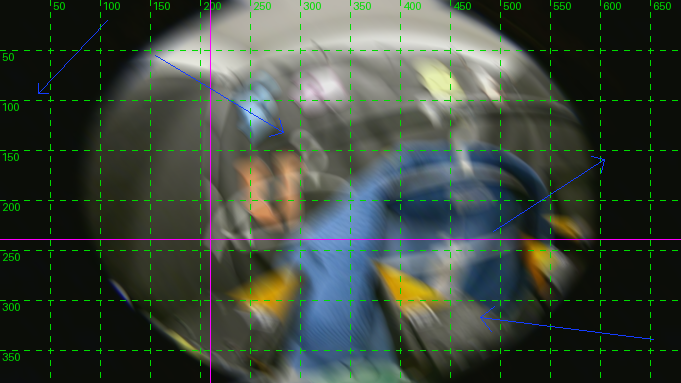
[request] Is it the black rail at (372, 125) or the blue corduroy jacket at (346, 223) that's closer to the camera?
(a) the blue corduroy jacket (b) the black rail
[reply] (a) the blue corduroy jacket
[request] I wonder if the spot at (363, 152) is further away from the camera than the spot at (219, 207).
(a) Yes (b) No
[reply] (b) No
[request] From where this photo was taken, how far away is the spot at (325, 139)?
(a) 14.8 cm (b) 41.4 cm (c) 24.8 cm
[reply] (c) 24.8 cm
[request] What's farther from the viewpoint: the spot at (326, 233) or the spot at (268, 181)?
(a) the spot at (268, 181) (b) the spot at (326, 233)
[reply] (a) the spot at (268, 181)
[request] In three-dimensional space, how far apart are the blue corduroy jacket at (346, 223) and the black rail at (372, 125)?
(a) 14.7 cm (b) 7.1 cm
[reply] (a) 14.7 cm
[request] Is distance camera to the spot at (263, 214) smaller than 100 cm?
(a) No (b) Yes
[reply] (b) Yes
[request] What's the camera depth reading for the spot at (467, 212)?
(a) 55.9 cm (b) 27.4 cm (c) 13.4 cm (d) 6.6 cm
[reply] (c) 13.4 cm
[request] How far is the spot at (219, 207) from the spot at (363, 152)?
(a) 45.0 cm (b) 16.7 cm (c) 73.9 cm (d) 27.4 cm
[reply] (c) 73.9 cm
